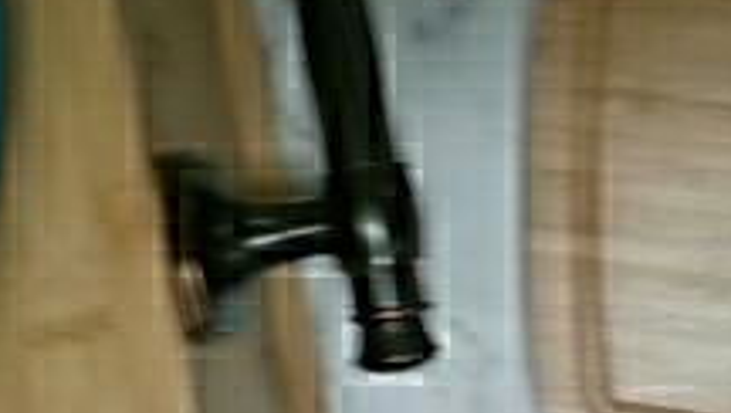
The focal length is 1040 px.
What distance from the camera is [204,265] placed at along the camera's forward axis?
11.06 inches

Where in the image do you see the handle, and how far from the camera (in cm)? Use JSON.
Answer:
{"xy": [340, 79], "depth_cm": 29.0}

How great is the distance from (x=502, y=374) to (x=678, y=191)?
9.0 centimetres

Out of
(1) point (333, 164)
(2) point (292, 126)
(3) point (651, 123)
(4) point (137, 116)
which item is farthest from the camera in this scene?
(2) point (292, 126)

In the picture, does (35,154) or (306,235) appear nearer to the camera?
(35,154)

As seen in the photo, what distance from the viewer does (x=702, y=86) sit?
1.113ft

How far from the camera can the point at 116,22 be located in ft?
0.833

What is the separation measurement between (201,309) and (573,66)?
0.151m

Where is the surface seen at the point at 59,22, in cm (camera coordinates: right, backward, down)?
(-7.1, -25.8, -4.4)

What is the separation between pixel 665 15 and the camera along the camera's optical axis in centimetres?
34.2

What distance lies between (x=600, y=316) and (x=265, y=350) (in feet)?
0.361

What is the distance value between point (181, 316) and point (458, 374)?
13.8 cm

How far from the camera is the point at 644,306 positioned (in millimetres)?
342

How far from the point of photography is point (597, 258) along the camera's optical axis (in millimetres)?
345

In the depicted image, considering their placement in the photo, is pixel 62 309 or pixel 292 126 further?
pixel 292 126

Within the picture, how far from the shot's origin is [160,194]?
271 mm

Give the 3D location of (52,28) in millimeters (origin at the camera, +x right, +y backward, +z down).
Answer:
(-73, -258, -42)

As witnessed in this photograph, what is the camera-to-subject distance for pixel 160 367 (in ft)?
0.830
